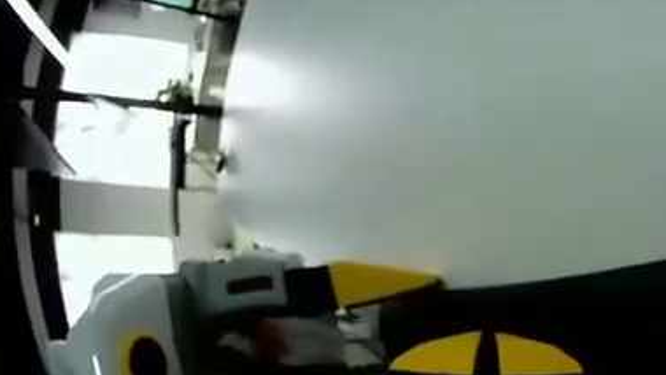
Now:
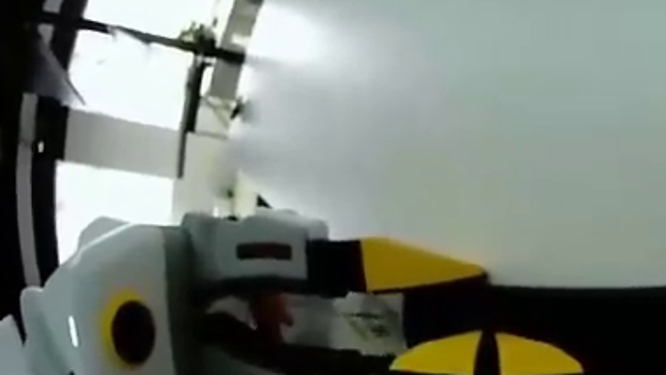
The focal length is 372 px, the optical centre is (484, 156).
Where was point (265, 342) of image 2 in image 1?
[264, 366]
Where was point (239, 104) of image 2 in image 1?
[223, 156]
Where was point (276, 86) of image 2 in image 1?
[255, 133]
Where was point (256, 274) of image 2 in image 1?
[246, 305]
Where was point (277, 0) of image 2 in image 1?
[247, 48]
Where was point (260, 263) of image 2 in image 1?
[248, 296]
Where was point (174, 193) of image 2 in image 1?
[174, 250]
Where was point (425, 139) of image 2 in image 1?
[394, 162]
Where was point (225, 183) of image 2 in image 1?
[222, 235]
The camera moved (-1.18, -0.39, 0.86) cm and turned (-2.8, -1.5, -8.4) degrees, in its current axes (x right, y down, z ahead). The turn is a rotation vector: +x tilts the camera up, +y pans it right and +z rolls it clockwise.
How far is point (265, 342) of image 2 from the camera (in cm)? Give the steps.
Match in image 1: (264, 366)
Lens distortion: too large to triangulate
Depth ~ 12.4 cm
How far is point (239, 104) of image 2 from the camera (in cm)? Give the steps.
Match in image 1: (223, 156)
Lens distortion: too large to triangulate
Depth ~ 55.9 cm
